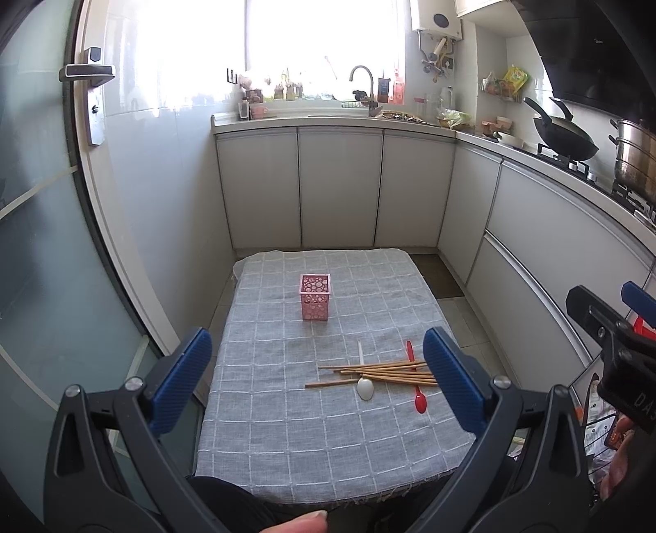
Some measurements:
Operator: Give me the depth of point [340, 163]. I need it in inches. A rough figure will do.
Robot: That's 44in.
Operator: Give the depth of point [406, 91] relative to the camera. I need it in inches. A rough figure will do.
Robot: 53in or so.
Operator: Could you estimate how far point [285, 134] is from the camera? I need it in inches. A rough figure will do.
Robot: Its depth is about 40in.
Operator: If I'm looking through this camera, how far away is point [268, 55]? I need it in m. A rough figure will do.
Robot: Maybe 1.26m.
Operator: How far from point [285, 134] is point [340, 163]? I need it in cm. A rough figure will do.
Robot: My estimate is 29cm.
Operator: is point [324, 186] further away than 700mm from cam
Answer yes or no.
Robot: Yes.
